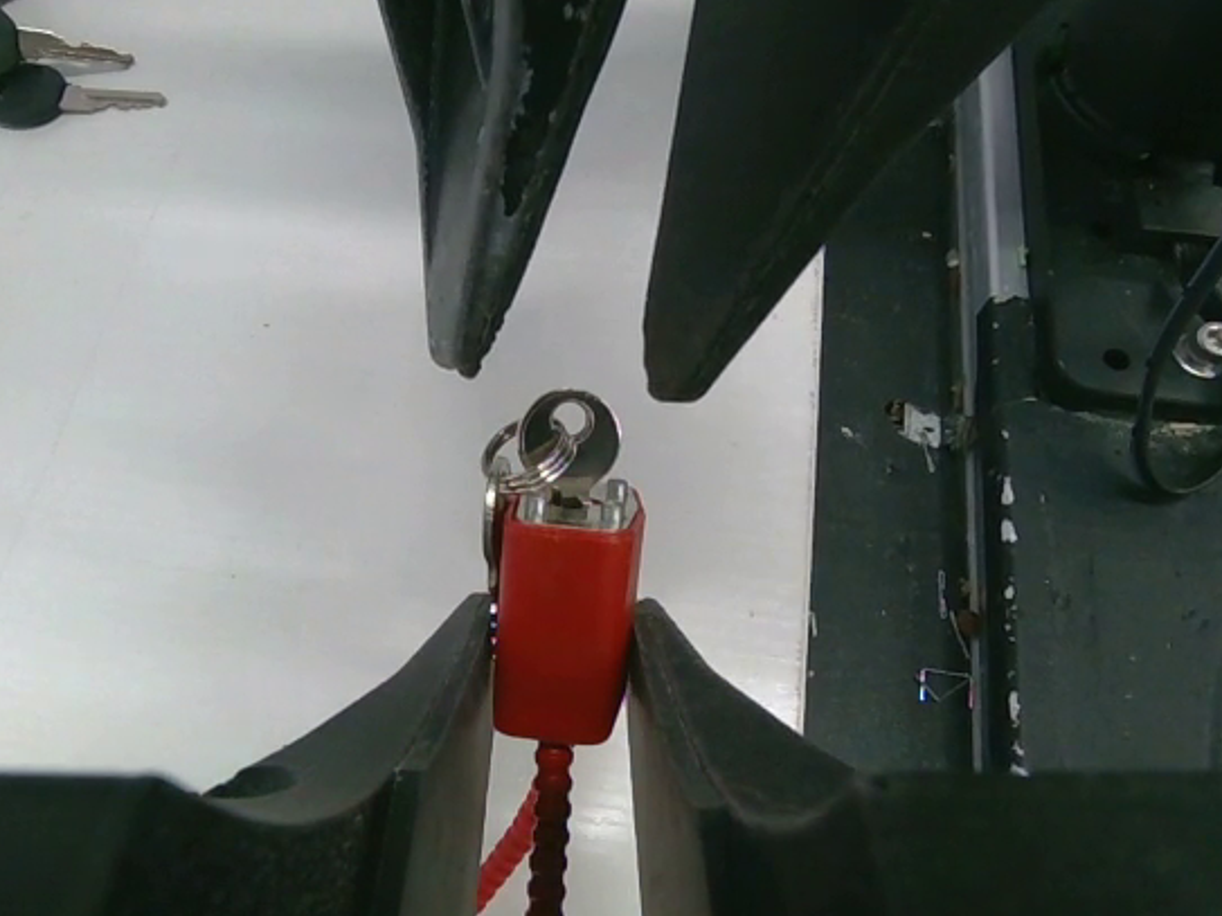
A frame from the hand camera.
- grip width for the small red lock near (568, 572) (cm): 1.8
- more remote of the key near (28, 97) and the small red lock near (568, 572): key
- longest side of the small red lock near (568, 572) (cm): 3.1
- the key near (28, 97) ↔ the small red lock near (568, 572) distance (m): 0.259
